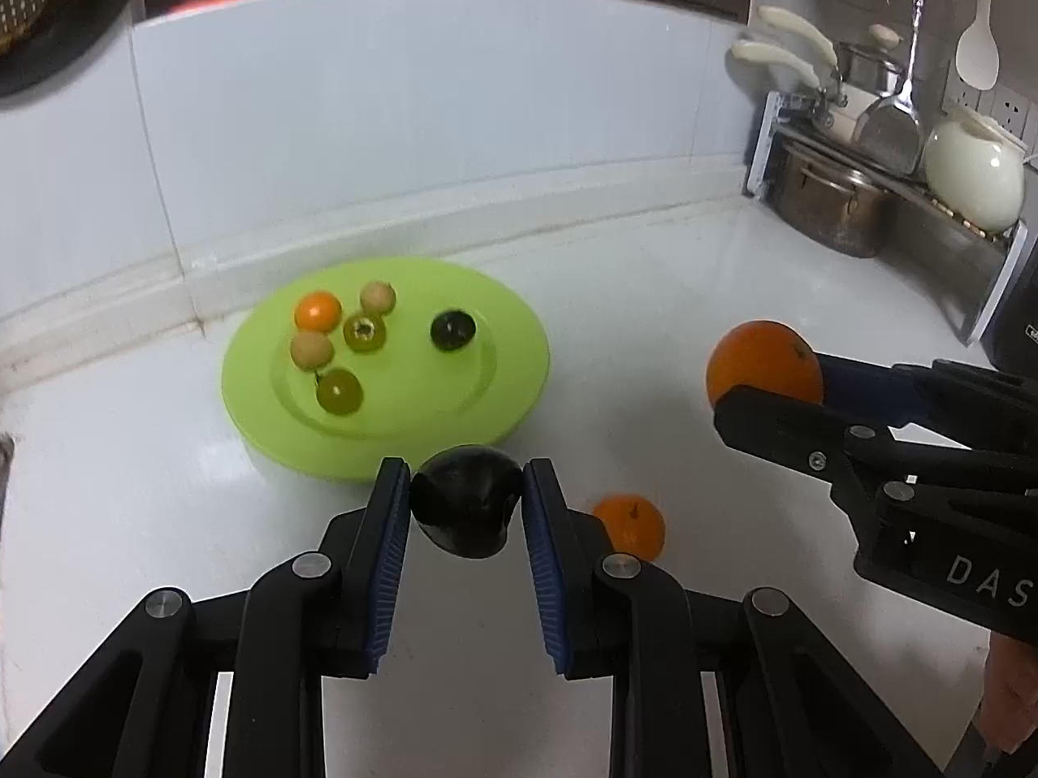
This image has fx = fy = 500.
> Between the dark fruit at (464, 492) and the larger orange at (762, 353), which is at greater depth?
The larger orange
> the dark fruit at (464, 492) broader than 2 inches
Nope
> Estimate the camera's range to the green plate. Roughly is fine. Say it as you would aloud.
Twelve inches
